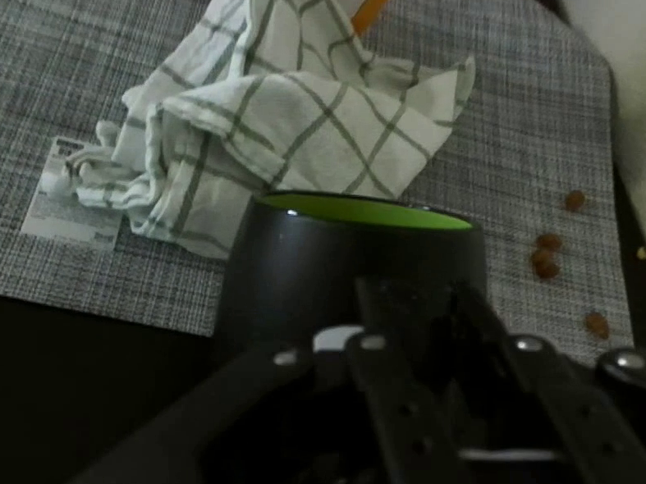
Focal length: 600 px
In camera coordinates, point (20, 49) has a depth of 34cm.
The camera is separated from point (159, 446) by 9cm.
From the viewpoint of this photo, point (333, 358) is 13cm away.
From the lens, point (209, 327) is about 30cm away.
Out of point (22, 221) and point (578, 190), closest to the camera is point (22, 221).
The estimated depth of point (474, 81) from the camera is 46cm.
